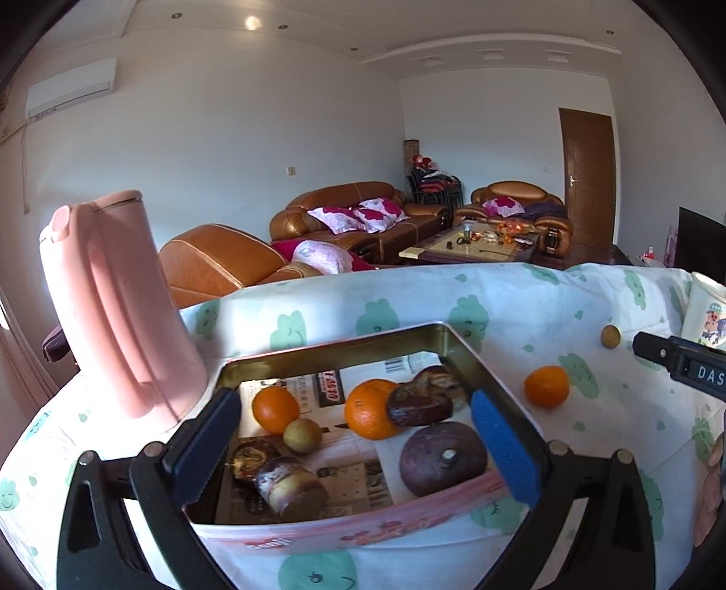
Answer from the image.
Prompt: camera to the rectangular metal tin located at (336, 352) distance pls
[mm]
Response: It's 238 mm away.

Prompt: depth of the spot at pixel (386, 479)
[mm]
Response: I'd say 156 mm.

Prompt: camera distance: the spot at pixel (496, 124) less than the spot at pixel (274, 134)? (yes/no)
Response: no

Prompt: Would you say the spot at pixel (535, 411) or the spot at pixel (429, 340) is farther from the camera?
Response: The spot at pixel (429, 340) is deeper.

